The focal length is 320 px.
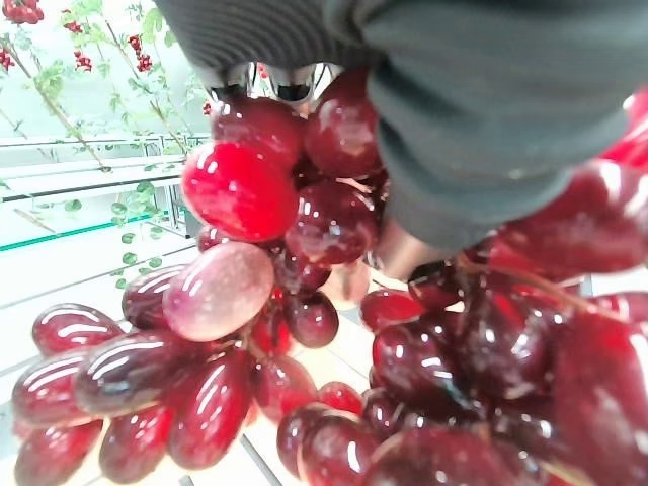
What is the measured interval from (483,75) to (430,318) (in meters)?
0.056

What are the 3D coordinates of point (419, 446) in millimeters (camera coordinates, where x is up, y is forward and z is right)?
(-39, 68, 19)

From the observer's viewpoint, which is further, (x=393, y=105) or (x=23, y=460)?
(x=23, y=460)

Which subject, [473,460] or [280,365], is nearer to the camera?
[473,460]

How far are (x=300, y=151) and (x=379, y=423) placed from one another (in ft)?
0.228

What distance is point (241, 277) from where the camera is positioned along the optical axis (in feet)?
0.267

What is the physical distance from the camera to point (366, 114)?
65 mm

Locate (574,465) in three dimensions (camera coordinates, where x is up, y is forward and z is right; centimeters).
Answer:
(-4.0, 6.1, 4.7)

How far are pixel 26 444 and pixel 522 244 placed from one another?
127mm

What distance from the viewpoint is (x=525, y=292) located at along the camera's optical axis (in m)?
0.069

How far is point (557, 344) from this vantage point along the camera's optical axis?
0.064 m

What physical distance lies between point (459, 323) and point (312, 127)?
57 mm

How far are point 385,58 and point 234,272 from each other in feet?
0.186

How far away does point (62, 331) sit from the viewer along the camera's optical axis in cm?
9.3

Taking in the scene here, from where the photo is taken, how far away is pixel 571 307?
0.215ft

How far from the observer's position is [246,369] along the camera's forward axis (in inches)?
3.64

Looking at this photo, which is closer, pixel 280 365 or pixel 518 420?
pixel 518 420

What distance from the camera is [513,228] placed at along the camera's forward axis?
0.066 metres

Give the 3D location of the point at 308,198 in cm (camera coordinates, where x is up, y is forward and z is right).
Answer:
(1.5, 7.6, -0.5)

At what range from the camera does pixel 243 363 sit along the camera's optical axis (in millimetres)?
92

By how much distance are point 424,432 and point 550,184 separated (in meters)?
0.053
